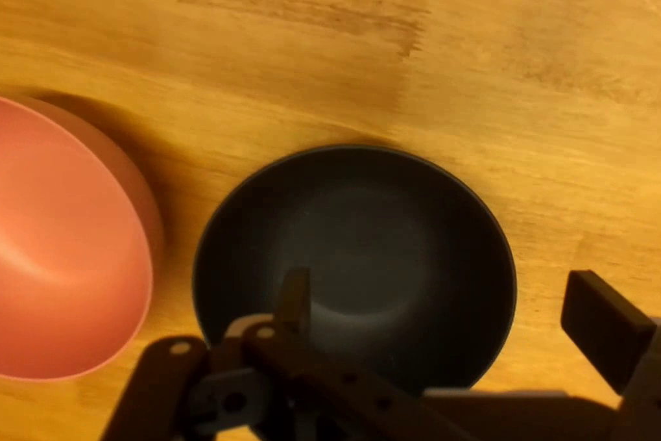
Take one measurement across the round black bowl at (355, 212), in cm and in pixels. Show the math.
True size ≈ 17.6 cm
Edge pixels: (209, 222), (515, 300)
Apparent size = √((515 − 209)² + (300 − 222)²) = 316 px
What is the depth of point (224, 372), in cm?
11.0
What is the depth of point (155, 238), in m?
0.275
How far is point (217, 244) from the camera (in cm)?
27.1
